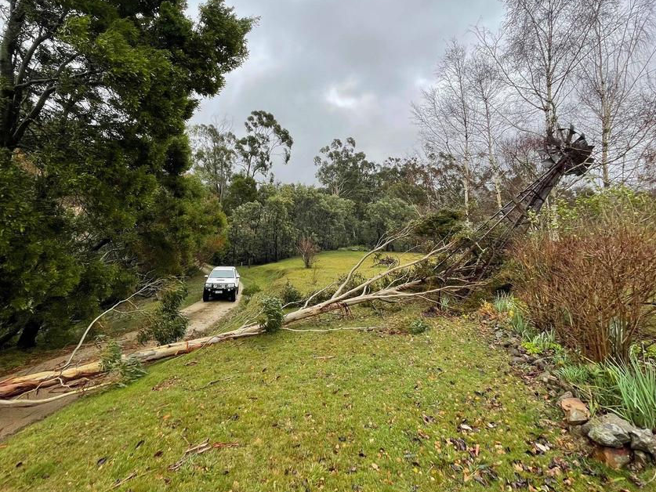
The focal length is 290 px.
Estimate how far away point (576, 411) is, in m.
3.010
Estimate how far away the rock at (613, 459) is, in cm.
244.3
